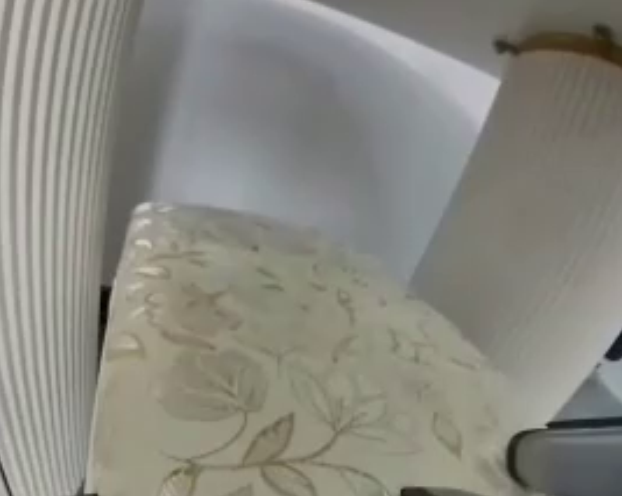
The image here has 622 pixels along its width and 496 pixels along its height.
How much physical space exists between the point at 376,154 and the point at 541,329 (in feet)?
1.53

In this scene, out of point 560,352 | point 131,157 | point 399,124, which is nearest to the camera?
point 560,352

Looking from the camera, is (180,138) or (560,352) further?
(180,138)

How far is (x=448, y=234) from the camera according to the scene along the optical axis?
1.442 feet

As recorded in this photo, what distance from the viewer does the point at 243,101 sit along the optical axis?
62.3cm

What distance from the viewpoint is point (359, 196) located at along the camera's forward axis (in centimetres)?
73.5

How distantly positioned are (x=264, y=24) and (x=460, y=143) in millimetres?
442

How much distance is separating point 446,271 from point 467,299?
1.90 inches

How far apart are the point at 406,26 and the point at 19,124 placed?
52.2 centimetres

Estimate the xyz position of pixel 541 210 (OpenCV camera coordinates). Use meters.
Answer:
(0.232, -0.045, 0.341)

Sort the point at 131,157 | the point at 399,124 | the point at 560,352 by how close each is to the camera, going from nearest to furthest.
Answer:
the point at 560,352
the point at 131,157
the point at 399,124

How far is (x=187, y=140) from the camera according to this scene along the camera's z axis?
619 millimetres

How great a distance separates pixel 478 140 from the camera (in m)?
0.44

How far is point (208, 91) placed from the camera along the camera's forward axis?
0.60m

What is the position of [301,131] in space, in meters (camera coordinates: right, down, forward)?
(-0.014, -0.217, 0.665)

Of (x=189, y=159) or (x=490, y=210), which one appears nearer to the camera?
(x=490, y=210)

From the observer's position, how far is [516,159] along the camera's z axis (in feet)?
1.21

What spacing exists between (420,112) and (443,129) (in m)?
0.06

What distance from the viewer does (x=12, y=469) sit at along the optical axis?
0.21 m

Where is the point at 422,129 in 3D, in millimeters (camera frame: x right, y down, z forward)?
(223, -240, 715)

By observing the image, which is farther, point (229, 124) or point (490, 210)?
point (229, 124)

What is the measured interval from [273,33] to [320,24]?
0.274ft

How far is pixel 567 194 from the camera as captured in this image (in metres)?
0.33
